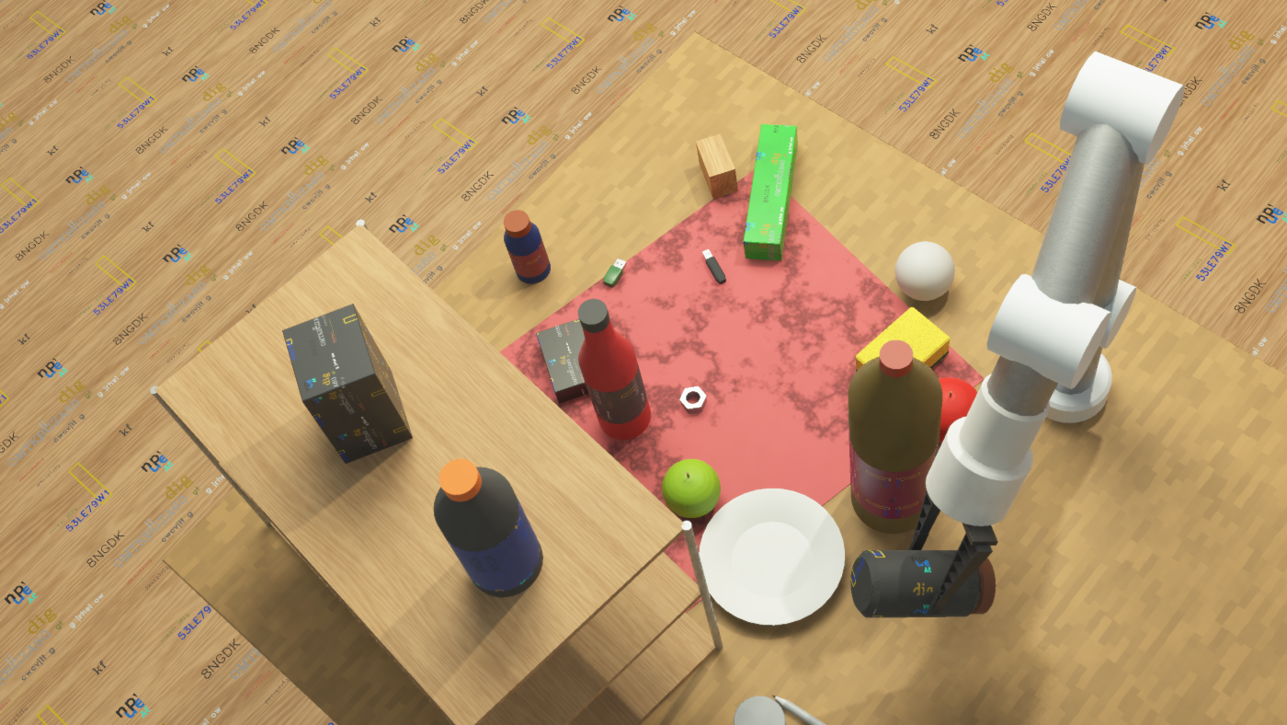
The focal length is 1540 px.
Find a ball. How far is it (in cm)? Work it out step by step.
Location: (925, 270)
Edges: (895, 271), (954, 271)
Size in the image = 954 - 895 = 59 px
Physical size ≈ 6.5 cm
Distance = focal length × physical size / size in the image = 1540 × 6.5 / 59 = 169.7 cm
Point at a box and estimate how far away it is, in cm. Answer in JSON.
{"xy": [347, 384], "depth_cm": 128.3}
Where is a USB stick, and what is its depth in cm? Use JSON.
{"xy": [614, 273], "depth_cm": 181.8}
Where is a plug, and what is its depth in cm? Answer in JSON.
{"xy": [714, 267], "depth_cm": 180.5}
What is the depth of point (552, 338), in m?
1.766
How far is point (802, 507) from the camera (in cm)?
164.1
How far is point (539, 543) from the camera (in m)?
1.314
